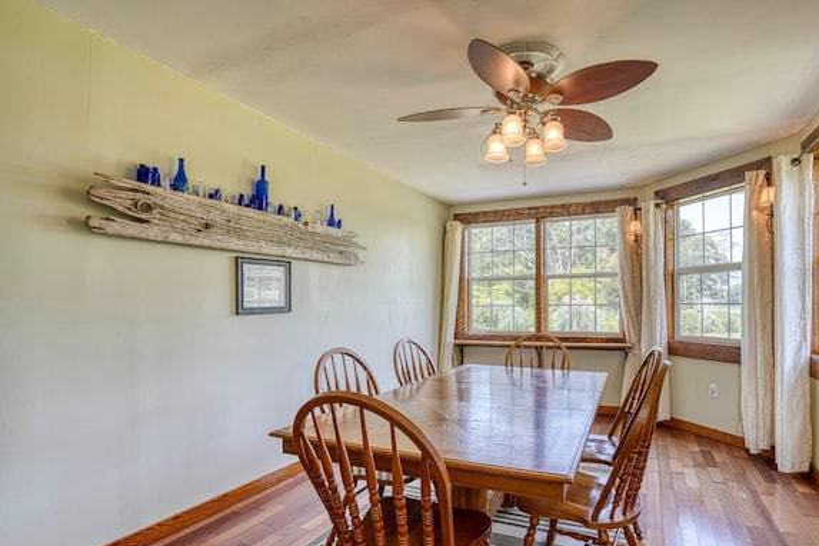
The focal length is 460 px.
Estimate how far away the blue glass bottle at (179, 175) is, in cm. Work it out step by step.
Endpoints: (180, 156), (180, 192)
True span ~ 17.4 cm
Span in the image = 192 - 156 = 36 px
Distance from the camera = focal length * true span / span in the image = 460 * 17.4 / 36 = 222.3 cm
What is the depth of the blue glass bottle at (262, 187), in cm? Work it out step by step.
Endpoints: (261, 164), (262, 211)
True span ~ 27.8 cm
Span in the image = sqrt((262 - 261)**2 + (211 - 164)**2) = 47 px
Distance from the camera = focal length * true span / span in the image = 460 * 27.8 / 47 = 272.1 cm
